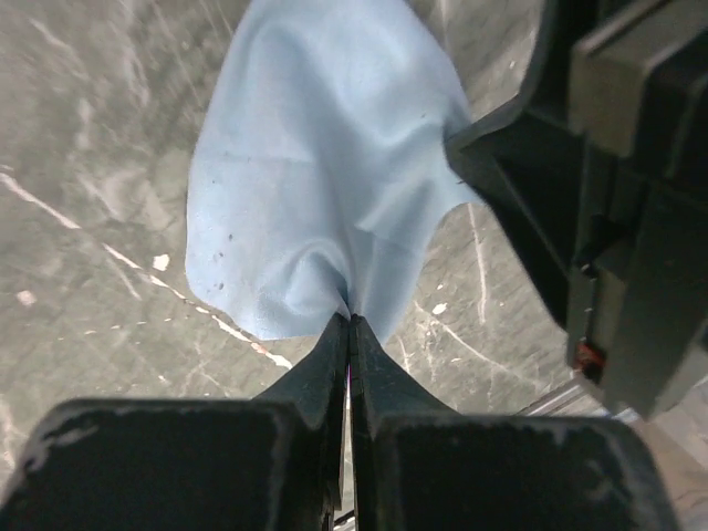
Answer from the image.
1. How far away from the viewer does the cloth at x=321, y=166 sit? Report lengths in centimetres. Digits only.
15.8
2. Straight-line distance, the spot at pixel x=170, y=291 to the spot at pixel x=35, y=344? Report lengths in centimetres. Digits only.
6.7
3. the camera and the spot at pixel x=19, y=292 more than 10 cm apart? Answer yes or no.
yes
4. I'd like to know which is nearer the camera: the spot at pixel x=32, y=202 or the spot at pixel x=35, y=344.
spot at pixel x=32, y=202
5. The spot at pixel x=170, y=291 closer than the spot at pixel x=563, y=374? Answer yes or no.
yes
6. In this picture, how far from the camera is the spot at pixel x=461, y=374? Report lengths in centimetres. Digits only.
27.7
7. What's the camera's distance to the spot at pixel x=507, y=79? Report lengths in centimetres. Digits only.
16.8
